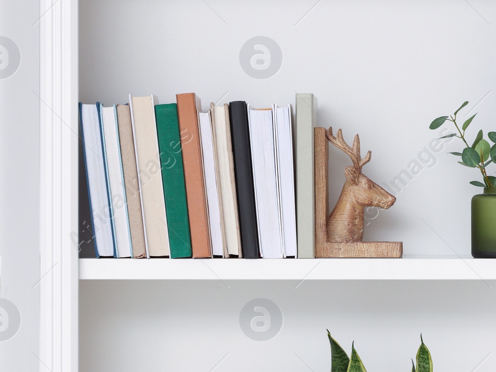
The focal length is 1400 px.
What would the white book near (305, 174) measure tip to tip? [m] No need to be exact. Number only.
0.2
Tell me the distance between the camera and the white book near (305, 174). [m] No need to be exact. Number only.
1.9
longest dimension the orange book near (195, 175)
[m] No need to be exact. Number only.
0.2
